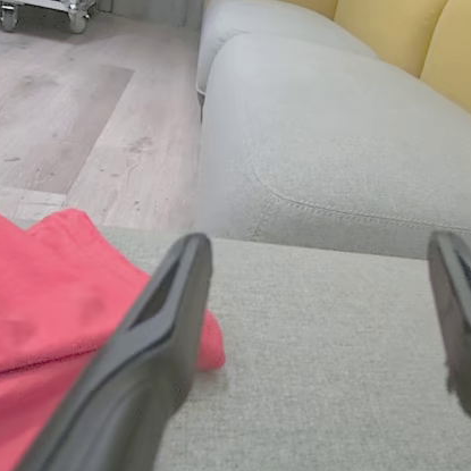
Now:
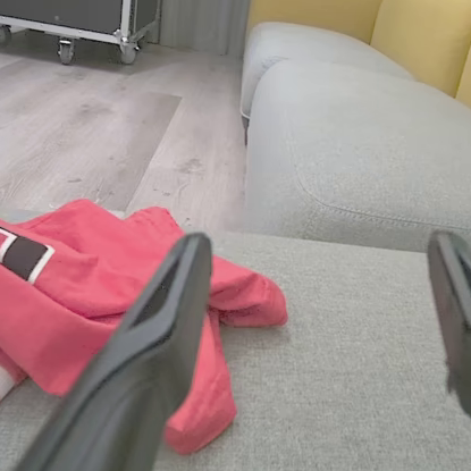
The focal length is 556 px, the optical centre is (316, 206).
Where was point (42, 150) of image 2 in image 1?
out of view
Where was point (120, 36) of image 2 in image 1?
[69, 3]
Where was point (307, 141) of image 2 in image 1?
[262, 124]
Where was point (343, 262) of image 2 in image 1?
[297, 274]
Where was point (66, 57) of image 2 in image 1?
[9, 24]
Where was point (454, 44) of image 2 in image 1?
[419, 23]
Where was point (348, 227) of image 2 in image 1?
[306, 223]
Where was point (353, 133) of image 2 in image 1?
[313, 116]
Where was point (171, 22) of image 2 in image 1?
out of view
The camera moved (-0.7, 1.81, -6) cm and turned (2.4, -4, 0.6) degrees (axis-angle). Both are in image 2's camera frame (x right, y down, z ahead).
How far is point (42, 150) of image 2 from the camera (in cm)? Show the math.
Same point in image 1: out of view, so can't triangulate
Depth by eye ≈ 150.6 cm
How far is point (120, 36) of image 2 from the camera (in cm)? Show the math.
Same point in image 1: (69, 3)
Lens distortion: small
Without the rotation = (69, 3) rotated by (-2.4, 4, -0.6) degrees = (115, 36)
Disparity in x = 115 - 120 = -5 px, too small to triangulate
Depth by eye ≈ 244.6 cm
